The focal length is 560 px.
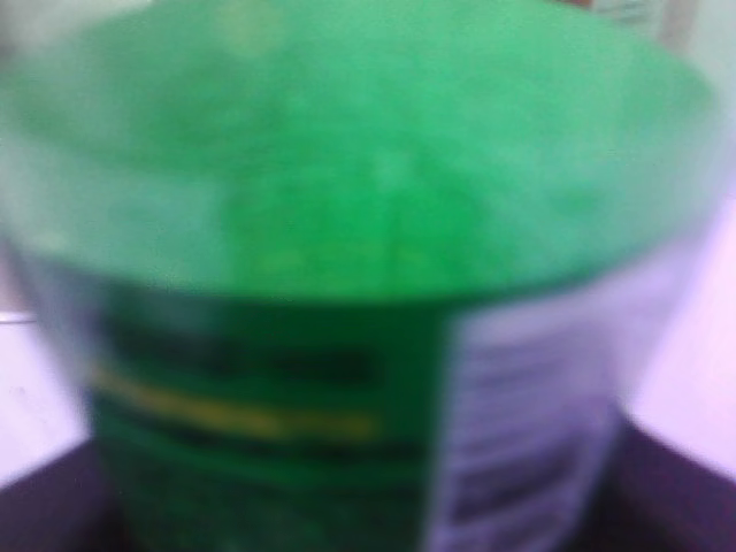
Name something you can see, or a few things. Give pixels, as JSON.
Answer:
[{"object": "sprite", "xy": [346, 277]}]

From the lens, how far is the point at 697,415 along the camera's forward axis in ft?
0.541
